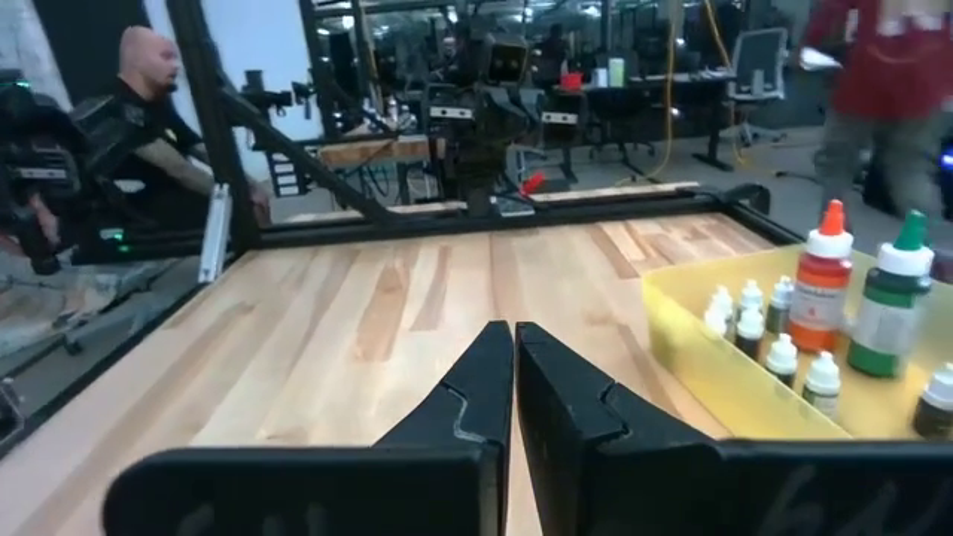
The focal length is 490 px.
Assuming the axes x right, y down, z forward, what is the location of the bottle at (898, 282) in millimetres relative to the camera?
(288, 12, 324)
